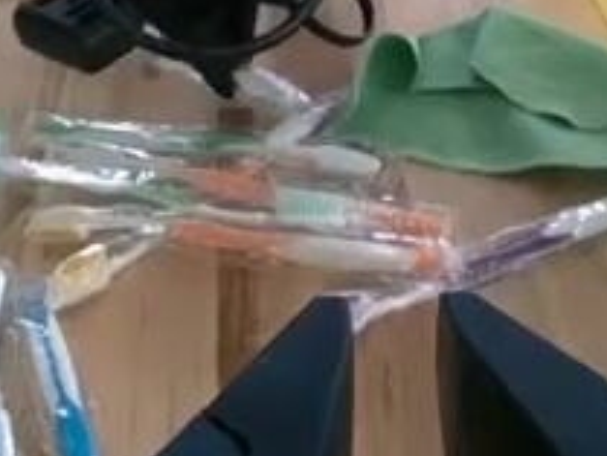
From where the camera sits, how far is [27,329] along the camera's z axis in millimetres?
378

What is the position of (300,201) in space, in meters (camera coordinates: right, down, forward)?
(-0.001, -0.012, 0.429)

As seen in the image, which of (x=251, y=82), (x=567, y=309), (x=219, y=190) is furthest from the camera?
(x=251, y=82)

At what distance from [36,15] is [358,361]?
0.198 m

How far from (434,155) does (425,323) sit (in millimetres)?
107

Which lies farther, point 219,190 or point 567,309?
point 219,190

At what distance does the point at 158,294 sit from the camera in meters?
0.398

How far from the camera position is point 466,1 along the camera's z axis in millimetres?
557

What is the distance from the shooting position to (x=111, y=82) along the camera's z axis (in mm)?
523

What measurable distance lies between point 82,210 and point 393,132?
0.154 metres

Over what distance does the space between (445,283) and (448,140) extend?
97 millimetres

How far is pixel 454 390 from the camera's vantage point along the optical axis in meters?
0.095

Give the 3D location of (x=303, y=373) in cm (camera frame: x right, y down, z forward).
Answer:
(0.0, 1.2, 8.3)

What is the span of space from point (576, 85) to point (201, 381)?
0.794 feet

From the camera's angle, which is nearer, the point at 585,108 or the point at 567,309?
the point at 567,309

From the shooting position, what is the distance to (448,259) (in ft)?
1.302

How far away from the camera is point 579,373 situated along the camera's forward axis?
0.272ft

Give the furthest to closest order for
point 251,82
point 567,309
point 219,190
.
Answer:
point 251,82 → point 219,190 → point 567,309

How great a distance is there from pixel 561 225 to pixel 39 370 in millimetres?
220

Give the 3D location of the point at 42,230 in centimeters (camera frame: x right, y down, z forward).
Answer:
(-11.9, 0.1, 43.3)

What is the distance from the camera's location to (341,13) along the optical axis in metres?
0.561

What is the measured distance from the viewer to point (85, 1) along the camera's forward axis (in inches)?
15.54
